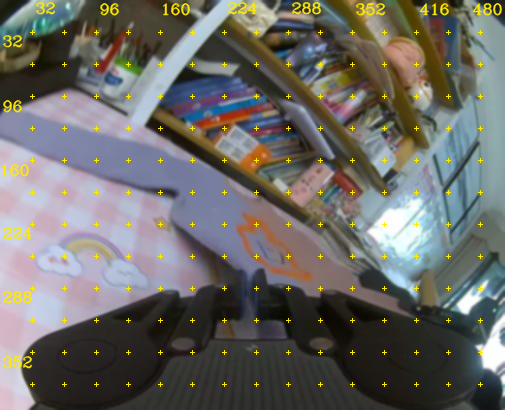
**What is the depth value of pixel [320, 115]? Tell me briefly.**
Pixel [320, 115] sits 67.2cm from the camera.

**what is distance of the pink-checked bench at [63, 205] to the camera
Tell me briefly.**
The z-distance from the camera to the pink-checked bench at [63, 205] is 17.8cm.

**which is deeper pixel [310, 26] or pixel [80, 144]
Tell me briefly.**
Between pixel [310, 26] and pixel [80, 144], the object deeper in the scene is pixel [310, 26].

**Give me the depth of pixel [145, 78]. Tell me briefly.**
In this image, the depth of pixel [145, 78] is roughly 46.8cm.

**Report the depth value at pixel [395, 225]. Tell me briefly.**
The estimated depth of pixel [395, 225] from the camera is 164.8cm.

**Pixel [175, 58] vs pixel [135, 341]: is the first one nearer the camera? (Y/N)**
N

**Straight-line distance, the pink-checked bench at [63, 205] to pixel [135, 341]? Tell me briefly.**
distance from the pink-checked bench at [63, 205] to pixel [135, 341] is roughly 20.2cm

